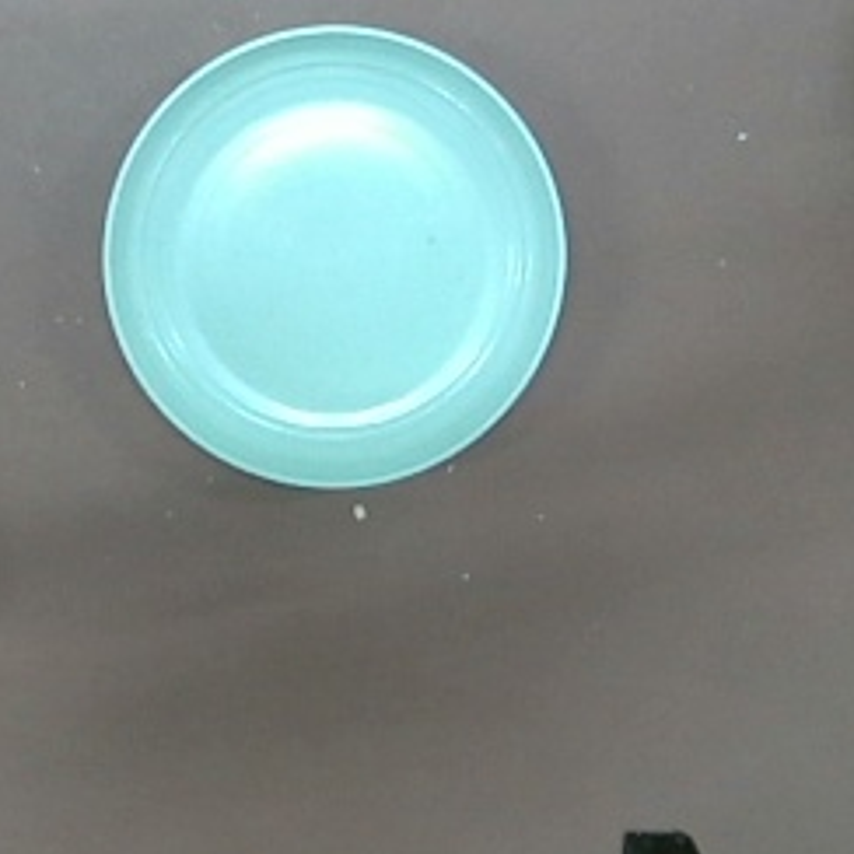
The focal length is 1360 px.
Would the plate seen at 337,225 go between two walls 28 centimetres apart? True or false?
true
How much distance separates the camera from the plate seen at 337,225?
23.5 inches
